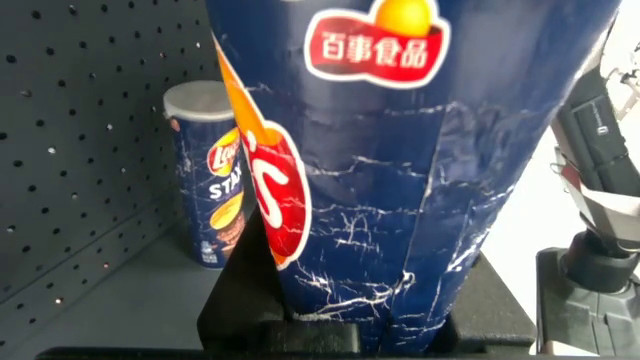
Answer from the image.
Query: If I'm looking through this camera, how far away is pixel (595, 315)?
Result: Somewhere near 46.0 cm.
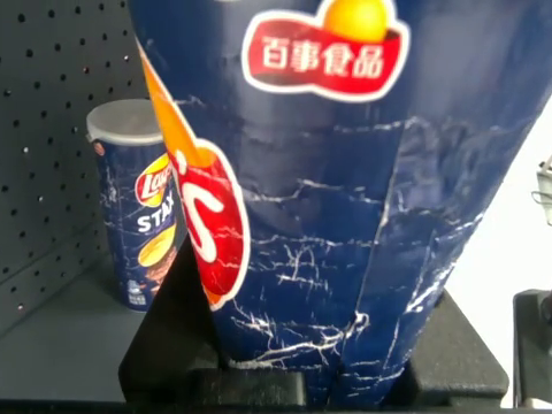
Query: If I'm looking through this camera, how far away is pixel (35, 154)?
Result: Somewhere near 32.0 cm.
